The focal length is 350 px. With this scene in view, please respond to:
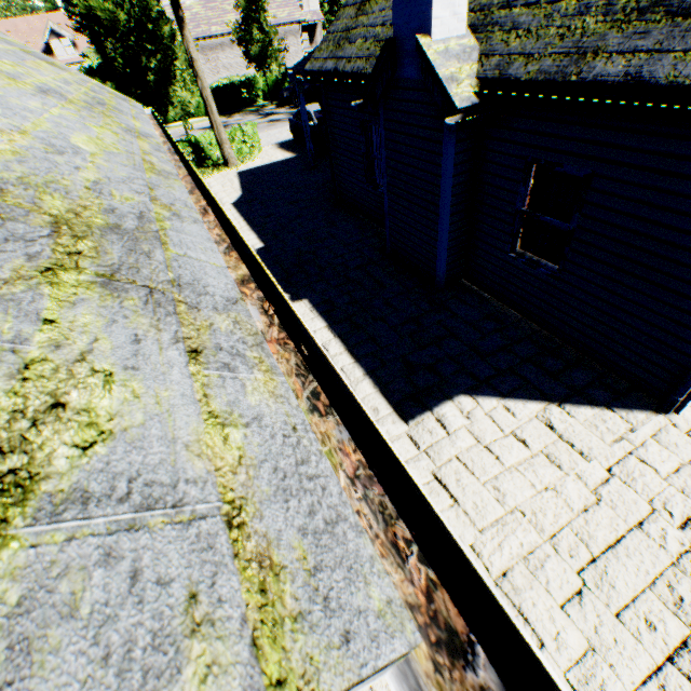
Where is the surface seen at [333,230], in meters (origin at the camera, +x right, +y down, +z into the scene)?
(-0.36, -3.30, 9.93)

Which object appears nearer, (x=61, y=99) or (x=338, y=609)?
(x=338, y=609)

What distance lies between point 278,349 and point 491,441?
13.0 feet

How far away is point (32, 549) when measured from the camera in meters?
0.47

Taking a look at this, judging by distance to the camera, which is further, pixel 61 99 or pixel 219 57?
pixel 219 57

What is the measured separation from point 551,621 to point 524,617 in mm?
231

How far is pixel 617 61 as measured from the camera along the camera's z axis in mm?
3582

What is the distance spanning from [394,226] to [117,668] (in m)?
8.13

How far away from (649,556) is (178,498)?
15.6 ft

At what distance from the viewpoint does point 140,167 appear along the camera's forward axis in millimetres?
2689

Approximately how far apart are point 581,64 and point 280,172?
511 inches

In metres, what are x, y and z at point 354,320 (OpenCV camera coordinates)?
(0.18, -0.50, 6.82)

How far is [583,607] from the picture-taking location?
3.25 metres

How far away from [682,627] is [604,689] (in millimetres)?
941

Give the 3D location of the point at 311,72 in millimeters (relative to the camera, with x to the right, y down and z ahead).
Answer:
(-904, -7250, 9188)

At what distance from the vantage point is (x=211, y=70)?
30531 mm

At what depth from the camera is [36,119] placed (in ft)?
7.99

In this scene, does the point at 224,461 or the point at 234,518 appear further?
the point at 224,461

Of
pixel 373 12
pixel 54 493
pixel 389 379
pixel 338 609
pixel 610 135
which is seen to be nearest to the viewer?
pixel 54 493

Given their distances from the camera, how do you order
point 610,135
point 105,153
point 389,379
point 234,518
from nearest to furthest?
point 234,518
point 105,153
point 610,135
point 389,379

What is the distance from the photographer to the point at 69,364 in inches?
29.9

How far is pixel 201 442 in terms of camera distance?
748 mm

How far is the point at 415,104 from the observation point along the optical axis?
569 centimetres
